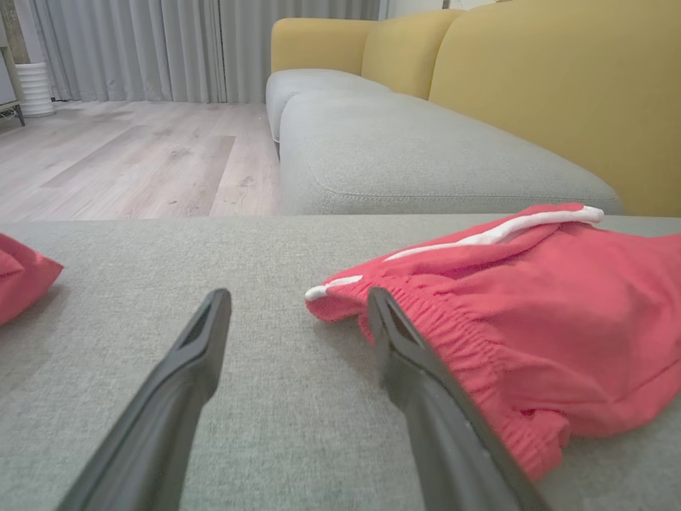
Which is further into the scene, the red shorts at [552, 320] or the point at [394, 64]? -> The farther one is the point at [394, 64].
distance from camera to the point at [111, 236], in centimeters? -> 28 cm from the camera.
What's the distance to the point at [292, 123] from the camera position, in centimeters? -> 100 cm.
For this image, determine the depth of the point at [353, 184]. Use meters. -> Its depth is about 0.55 m.
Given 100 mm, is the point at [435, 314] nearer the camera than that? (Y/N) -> N
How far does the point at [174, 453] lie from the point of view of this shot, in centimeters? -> Somewhere near 6 cm.
